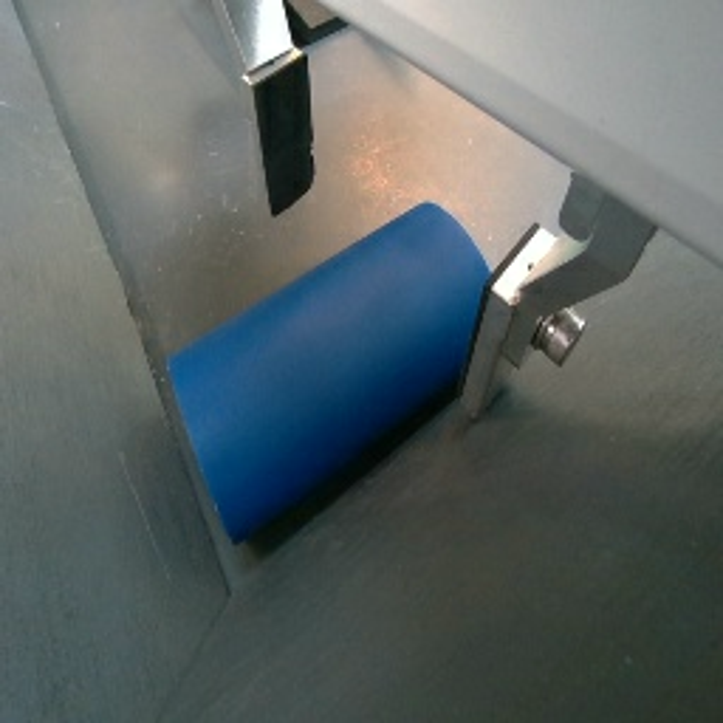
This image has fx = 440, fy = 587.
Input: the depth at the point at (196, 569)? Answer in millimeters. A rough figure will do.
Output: roughly 124 millimeters
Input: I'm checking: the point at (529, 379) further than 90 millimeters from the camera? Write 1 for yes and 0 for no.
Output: 1
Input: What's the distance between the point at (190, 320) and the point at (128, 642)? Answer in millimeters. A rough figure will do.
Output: roughly 104 millimeters
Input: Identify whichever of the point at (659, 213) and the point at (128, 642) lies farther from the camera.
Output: the point at (128, 642)
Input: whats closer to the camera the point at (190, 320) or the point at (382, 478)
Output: the point at (382, 478)
